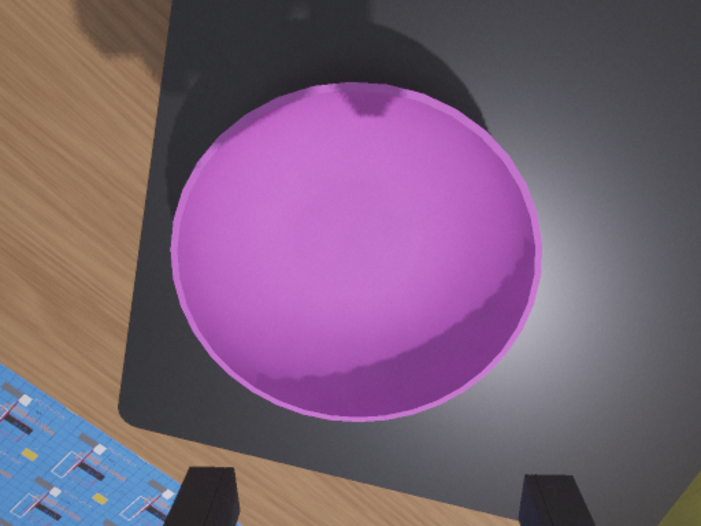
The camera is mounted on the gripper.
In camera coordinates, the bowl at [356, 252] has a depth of 11 inches.
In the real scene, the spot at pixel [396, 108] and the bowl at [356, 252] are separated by 3 inches, point to point.
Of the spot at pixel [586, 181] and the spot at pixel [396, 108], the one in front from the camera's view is the spot at pixel [396, 108].
